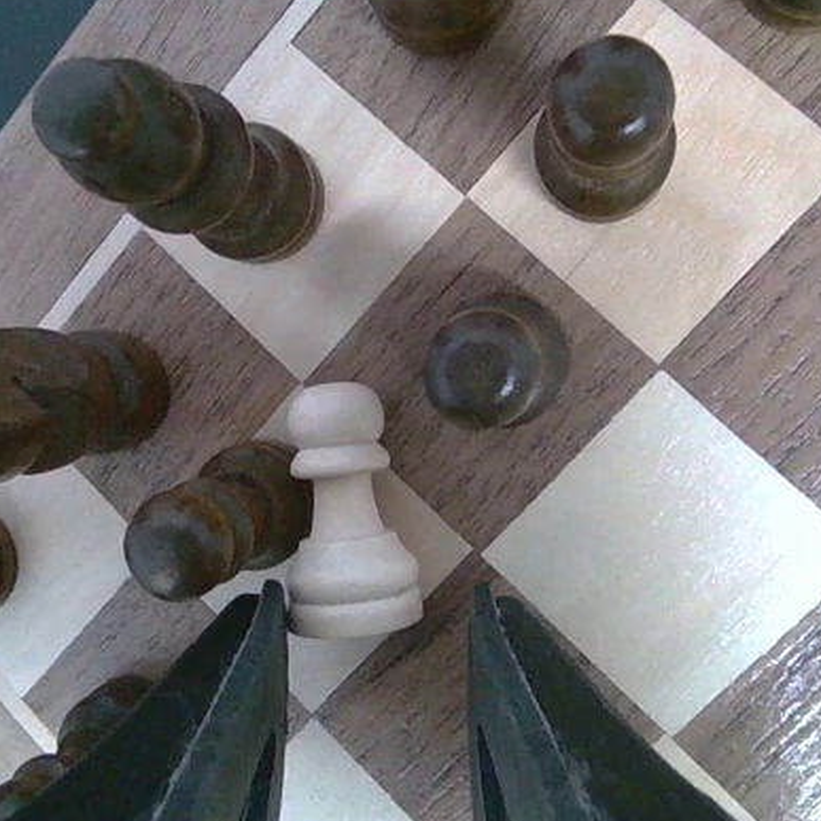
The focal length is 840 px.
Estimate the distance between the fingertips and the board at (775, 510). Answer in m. 0.047
